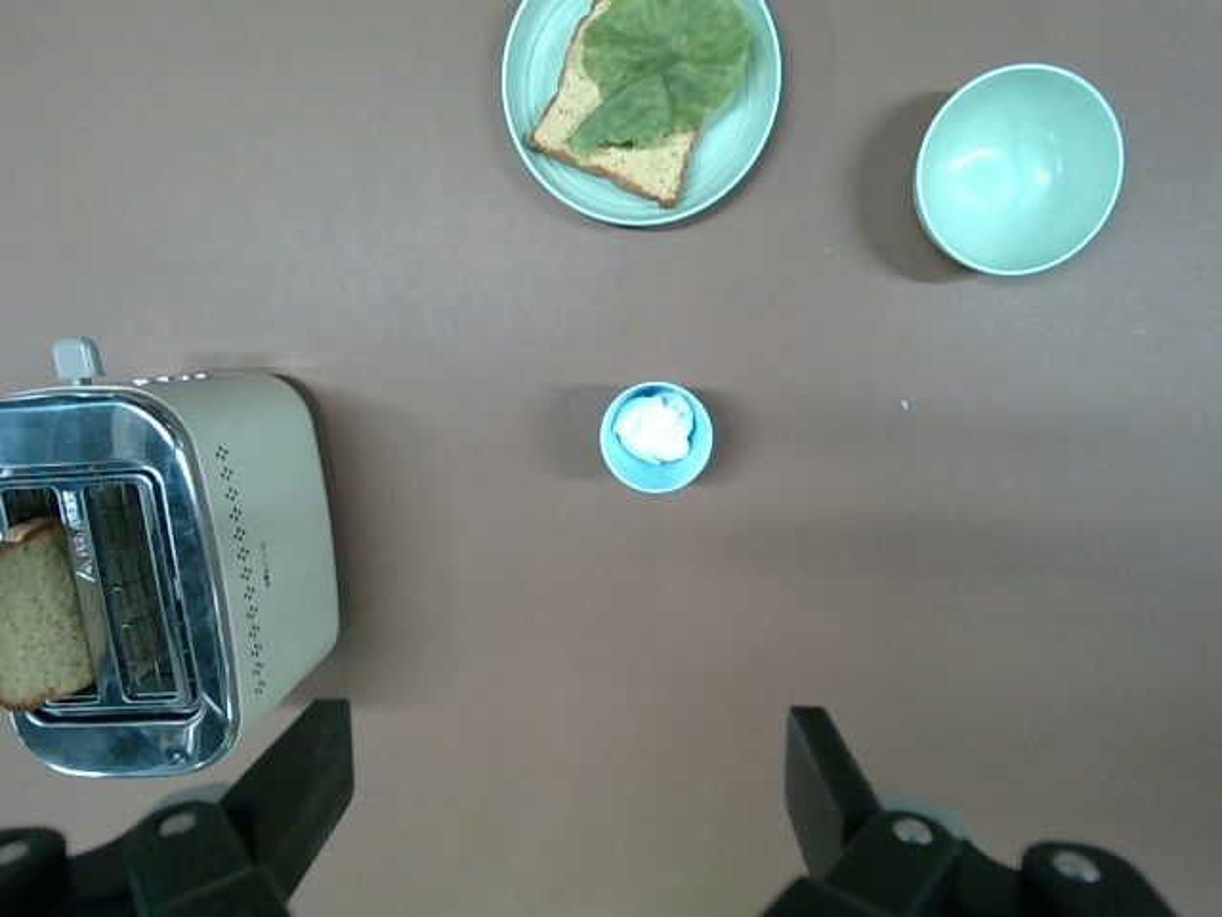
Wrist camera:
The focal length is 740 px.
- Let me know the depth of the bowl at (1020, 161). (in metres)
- Roughly 0.528 metres
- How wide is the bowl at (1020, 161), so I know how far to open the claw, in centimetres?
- Roughly 13.5 centimetres
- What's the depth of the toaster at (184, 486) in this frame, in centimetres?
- Roughly 44.1 centimetres
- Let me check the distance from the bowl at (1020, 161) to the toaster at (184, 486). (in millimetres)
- Roughly 603 millimetres
